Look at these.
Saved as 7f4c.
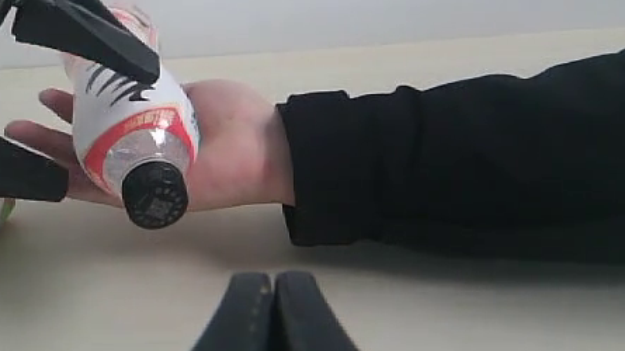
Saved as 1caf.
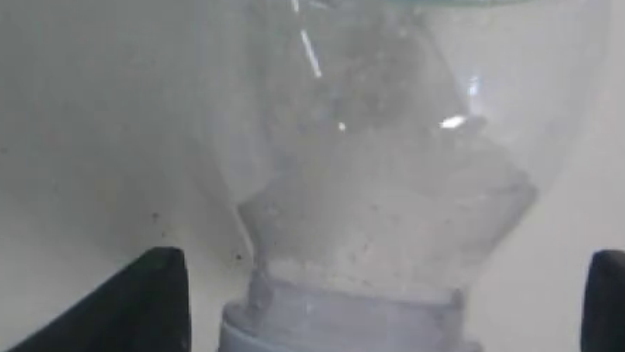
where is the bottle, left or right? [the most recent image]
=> Right
